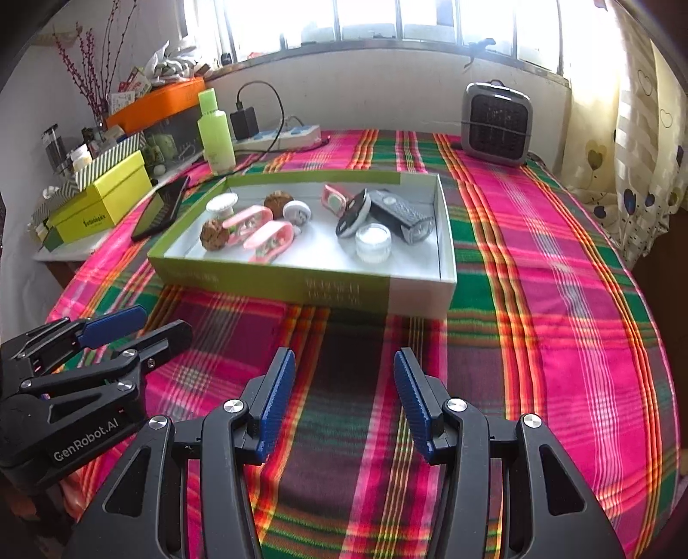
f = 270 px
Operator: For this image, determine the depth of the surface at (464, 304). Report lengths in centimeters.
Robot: Roughly 16.6 centimeters
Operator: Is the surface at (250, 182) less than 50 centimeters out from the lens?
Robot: Yes
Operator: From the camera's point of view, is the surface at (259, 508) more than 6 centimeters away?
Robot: Yes
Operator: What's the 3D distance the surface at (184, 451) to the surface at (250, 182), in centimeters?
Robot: Roughly 28.3 centimeters
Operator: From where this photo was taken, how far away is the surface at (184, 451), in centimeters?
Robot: Roughly 6.0 centimeters
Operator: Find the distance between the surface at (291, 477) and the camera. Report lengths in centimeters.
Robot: Roughly 10.5 centimeters
